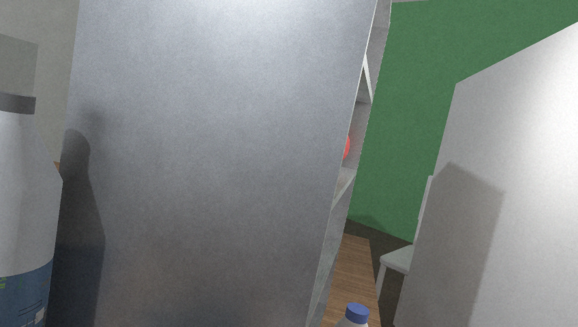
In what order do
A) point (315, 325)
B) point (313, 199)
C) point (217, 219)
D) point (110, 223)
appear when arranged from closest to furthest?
point (313, 199) < point (217, 219) < point (110, 223) < point (315, 325)

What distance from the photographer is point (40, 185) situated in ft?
1.030

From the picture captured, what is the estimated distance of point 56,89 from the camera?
7.648ft

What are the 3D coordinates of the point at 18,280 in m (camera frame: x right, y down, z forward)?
(-0.242, 0.105, 0.314)

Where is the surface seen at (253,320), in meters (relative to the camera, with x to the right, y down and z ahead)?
(-0.033, 0.146, 0.327)

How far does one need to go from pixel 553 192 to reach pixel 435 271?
492mm

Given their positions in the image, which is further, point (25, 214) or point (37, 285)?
point (37, 285)

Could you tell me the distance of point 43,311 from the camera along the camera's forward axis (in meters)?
0.352

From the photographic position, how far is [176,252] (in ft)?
1.125

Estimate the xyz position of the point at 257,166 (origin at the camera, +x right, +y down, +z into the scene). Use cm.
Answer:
(-2.8, 0.3, 31.6)

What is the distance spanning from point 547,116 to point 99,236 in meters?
0.628

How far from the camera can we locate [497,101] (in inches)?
29.05

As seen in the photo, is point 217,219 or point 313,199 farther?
point 217,219

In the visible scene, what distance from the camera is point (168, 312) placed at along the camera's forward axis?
0.350 metres

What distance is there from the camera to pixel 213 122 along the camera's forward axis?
1.063 feet

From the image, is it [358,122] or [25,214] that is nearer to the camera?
[25,214]

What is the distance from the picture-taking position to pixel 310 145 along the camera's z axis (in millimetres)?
303

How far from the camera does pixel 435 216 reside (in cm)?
101.5

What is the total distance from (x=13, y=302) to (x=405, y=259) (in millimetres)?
1579

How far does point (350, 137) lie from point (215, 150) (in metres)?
0.361

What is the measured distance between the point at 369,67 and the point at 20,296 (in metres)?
0.570

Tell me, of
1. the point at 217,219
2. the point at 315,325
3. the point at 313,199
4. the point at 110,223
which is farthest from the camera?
the point at 315,325

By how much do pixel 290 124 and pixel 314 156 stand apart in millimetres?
35
